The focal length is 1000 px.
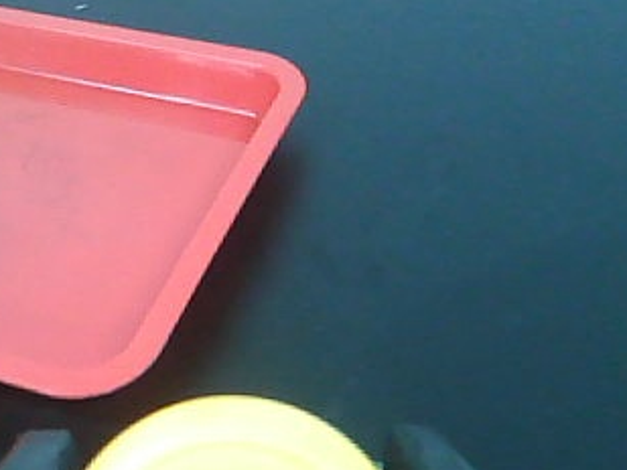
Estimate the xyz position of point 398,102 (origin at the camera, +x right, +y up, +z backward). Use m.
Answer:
(0.050, 0.079, -0.603)

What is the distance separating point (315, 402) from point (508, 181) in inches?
7.22

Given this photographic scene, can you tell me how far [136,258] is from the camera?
498 millimetres

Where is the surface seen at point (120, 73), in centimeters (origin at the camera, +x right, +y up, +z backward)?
(-11.7, 9.8, -60.4)

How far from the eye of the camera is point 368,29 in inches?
26.16

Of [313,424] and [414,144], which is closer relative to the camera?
[313,424]

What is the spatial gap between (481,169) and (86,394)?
261 mm

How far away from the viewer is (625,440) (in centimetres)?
42.6

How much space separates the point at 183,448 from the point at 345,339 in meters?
0.358

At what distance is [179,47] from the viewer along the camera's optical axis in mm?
592

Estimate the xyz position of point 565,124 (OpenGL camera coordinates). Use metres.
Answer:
(0.141, 0.062, -0.586)

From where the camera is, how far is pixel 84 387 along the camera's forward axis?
401 millimetres

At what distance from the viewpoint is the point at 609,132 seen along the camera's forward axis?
1.902 ft

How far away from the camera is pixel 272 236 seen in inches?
20.29

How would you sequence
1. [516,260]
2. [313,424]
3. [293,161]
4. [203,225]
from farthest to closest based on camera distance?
[293,161] > [516,260] > [203,225] > [313,424]

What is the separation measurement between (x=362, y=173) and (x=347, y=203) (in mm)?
27

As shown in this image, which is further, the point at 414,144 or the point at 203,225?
the point at 414,144

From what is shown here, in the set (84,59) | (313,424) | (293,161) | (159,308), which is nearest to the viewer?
(313,424)

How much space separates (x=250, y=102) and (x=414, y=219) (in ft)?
0.417

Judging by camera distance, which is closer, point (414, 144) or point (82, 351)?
point (82, 351)

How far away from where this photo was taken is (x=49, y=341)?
1.503 ft

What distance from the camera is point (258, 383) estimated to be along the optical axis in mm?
442

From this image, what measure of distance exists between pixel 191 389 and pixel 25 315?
0.094m
